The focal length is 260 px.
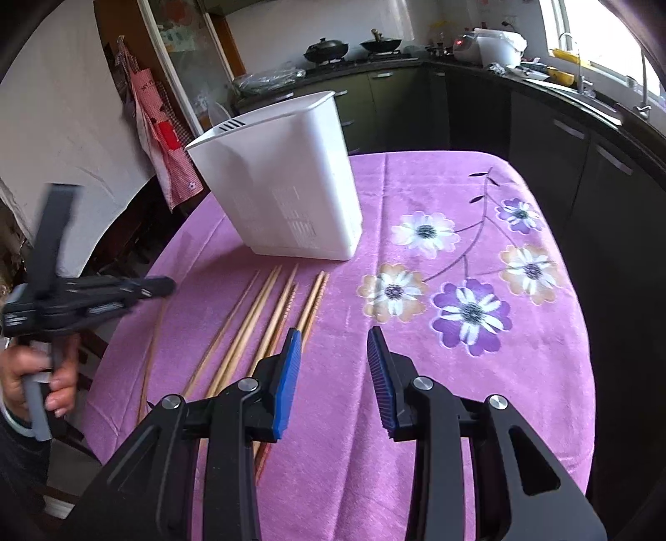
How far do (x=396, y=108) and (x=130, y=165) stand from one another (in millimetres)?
1610

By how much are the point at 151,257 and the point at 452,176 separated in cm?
236.8

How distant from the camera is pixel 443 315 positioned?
0.642 ft

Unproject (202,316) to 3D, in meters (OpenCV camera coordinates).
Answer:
(-0.148, 0.048, 0.266)

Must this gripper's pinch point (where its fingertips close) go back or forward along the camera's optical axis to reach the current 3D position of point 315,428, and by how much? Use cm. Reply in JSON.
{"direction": "forward", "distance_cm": 3.4}

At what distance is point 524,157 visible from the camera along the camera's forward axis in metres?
0.669

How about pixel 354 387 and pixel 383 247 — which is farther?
pixel 383 247

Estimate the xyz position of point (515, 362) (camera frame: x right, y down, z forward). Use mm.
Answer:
(141, 67, 150)

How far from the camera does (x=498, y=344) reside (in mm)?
164

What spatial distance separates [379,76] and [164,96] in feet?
4.103

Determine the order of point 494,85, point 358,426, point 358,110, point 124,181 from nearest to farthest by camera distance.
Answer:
1. point 358,426
2. point 494,85
3. point 124,181
4. point 358,110

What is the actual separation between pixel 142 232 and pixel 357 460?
79.06 inches

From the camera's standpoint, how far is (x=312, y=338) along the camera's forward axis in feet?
0.707

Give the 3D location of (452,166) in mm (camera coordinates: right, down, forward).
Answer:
(185, -164, 334)

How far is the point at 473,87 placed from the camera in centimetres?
79.2

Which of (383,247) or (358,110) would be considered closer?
(383,247)

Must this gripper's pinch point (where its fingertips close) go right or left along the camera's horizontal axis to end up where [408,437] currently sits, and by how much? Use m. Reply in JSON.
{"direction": "right", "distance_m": 0.023}

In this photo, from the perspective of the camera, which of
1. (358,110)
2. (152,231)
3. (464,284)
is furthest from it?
(152,231)

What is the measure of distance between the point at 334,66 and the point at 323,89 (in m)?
0.297

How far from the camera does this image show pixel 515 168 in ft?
2.493

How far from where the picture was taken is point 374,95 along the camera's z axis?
4.398 feet

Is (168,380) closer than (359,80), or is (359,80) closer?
(168,380)

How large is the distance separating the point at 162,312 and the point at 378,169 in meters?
0.379

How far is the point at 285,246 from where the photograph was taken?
0.273 metres

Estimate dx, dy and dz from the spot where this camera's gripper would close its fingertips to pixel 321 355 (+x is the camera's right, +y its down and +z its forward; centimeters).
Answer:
(-0.9, 2.9, 7.3)

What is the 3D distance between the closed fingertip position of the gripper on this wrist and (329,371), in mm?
74

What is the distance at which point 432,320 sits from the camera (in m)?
0.196
